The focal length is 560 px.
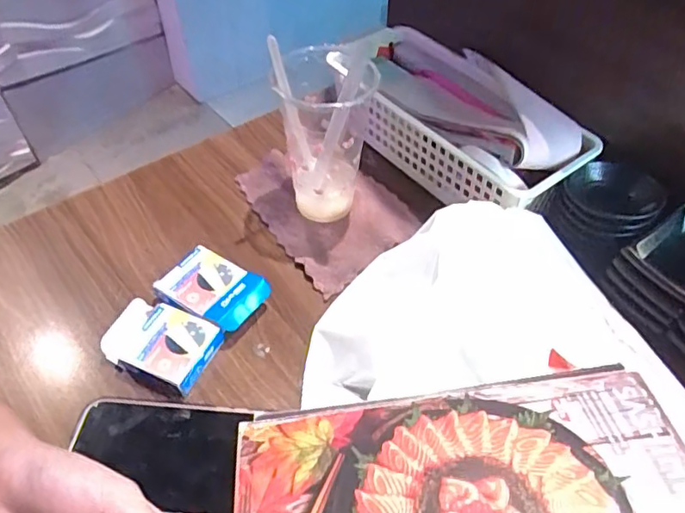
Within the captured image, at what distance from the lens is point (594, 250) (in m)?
0.489

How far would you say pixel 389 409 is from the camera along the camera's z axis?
0.413 metres

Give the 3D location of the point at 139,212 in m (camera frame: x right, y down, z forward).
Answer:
(-0.206, -0.045, 0.577)

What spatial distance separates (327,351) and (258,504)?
0.435 feet

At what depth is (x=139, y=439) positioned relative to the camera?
16.19 inches

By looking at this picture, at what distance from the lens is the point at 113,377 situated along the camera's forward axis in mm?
458

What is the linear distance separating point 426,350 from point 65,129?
1490 mm

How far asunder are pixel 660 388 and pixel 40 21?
150.0 cm

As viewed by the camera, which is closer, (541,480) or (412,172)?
(541,480)

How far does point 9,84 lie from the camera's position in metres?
1.515

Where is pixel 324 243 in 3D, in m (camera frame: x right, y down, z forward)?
(-0.018, -0.013, 0.554)

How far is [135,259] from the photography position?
0.537 m

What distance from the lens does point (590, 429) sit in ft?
1.260

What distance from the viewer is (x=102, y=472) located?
0.940 ft

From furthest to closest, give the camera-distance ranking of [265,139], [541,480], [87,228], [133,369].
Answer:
[265,139] > [87,228] > [133,369] > [541,480]

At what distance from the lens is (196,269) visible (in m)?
0.501

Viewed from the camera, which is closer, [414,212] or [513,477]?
[513,477]

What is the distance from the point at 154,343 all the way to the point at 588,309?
357mm

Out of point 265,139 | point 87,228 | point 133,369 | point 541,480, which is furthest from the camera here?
point 265,139

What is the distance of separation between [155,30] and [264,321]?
135.8cm

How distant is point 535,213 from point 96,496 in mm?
394

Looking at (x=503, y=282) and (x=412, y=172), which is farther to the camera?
(x=412, y=172)

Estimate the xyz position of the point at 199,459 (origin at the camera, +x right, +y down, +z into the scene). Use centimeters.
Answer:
(-10.2, 14.5, 40.5)
